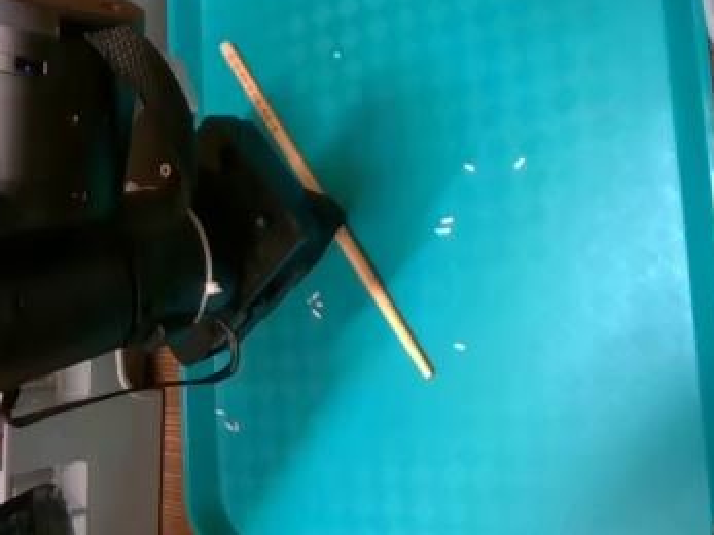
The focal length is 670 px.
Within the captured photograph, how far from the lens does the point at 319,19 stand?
39.0 cm

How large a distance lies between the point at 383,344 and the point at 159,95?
0.193 metres

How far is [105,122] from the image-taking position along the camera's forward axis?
187 millimetres

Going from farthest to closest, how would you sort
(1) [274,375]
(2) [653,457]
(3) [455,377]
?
(1) [274,375], (3) [455,377], (2) [653,457]

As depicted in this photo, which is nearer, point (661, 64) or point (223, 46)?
point (661, 64)

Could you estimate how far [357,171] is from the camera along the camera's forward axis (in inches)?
14.58

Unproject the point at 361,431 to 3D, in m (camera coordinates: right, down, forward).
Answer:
(0.003, 0.089, 0.360)

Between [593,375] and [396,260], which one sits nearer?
[593,375]

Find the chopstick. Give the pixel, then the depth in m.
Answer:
(373, 289), 0.358 m

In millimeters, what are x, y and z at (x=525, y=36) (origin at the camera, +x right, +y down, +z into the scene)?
(84, -114, 327)

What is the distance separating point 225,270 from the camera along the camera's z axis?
0.269 meters

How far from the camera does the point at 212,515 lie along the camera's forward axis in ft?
1.315

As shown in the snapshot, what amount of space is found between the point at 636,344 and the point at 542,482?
7.9 centimetres

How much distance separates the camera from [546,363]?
312 mm

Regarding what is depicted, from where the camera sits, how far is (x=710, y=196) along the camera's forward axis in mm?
273

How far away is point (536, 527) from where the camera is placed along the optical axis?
1.016 feet

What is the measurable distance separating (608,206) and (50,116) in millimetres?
232
